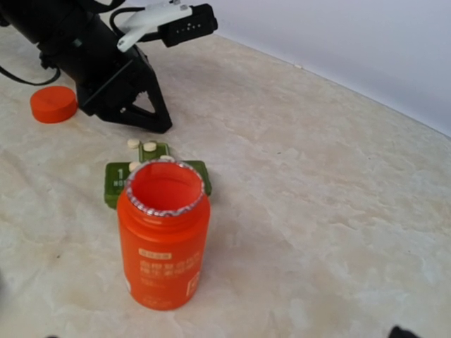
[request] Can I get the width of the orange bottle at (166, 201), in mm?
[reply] Approx. 49 mm
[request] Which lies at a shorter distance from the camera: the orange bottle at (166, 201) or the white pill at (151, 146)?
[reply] The orange bottle
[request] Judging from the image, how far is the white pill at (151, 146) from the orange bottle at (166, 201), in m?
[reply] Approx. 0.147 m
